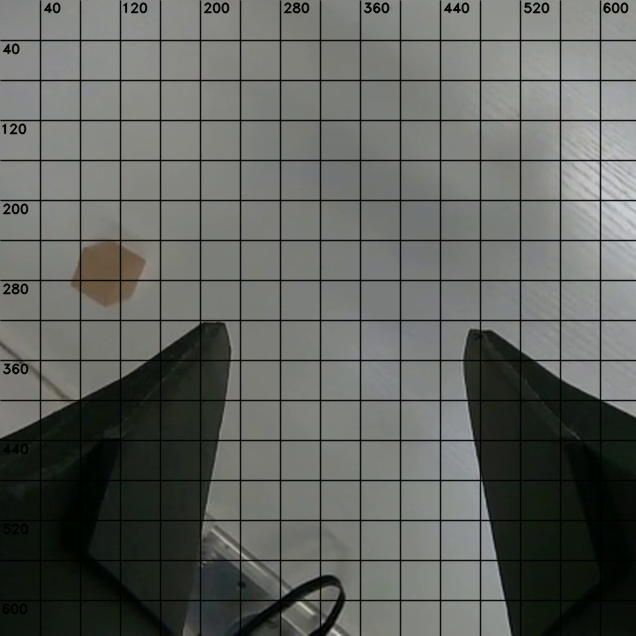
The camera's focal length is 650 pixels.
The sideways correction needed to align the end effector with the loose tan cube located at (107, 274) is 0.153 m left.
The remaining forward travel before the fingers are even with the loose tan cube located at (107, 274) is 0.181 m.
